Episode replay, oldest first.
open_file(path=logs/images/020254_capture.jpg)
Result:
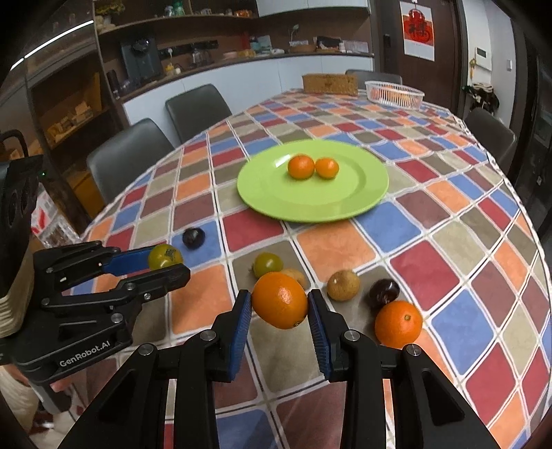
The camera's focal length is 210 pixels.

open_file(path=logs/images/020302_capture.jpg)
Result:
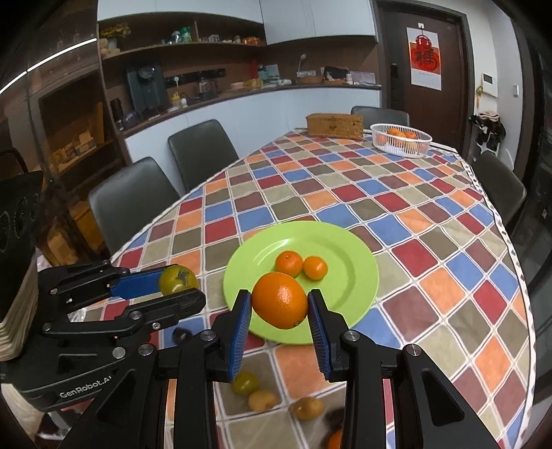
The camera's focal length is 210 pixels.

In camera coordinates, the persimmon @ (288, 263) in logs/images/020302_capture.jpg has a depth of 286 mm.
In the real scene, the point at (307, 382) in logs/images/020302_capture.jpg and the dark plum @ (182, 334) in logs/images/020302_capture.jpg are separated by 162 mm, point to point.
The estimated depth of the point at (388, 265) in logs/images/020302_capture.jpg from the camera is 297 mm.
